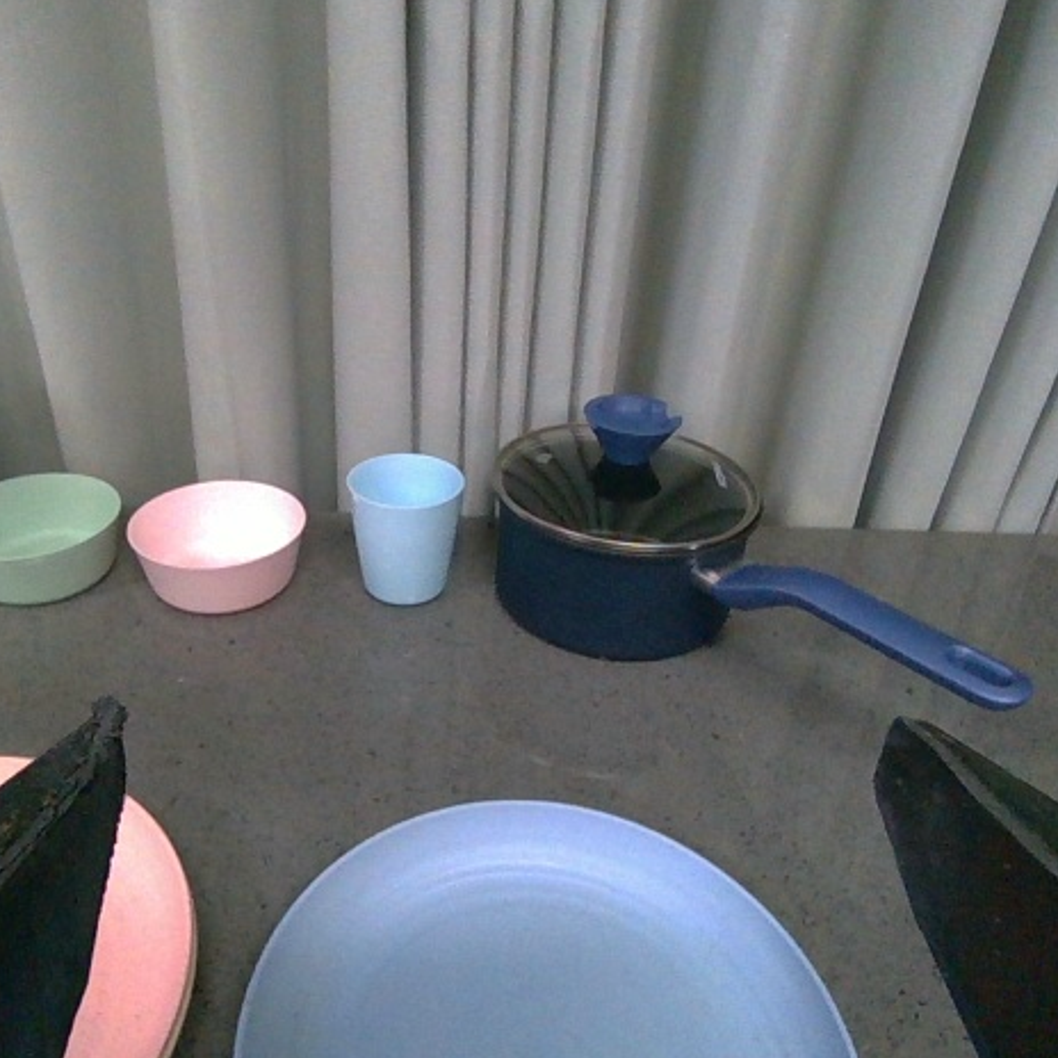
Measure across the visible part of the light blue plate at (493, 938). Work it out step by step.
Real span ≈ 20.9 cm
Edges: (270, 939), (792, 939)
Apparent span = 792 - 270 = 522 px
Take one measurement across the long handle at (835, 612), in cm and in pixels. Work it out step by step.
Real span ≈ 16.0 cm
Edges: (725, 569), (1030, 689)
Apparent span = √((1030 - 725)² + (689 - 569)²) = 328 px
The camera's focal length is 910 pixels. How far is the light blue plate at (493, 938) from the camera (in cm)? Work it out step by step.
Depth = focal length · real span / apparent span = 910 · 20.9 / 522 = 36.4 cm
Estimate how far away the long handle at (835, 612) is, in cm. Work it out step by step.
Depth = focal length · real span / apparent span = 910 · 16.0 / 328 = 44.4 cm
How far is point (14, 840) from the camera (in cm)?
7.6
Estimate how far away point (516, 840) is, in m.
0.41
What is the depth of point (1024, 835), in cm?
7.9
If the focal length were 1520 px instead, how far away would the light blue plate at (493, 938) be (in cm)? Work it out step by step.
Depth = focal length · real span / apparent span = 1520 · 20.9 / 522 = 60.9 cm
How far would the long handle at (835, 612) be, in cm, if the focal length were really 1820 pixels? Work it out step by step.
Depth = focal length · real span / apparent span = 1820 · 16.0 / 328 = 88.8 cm
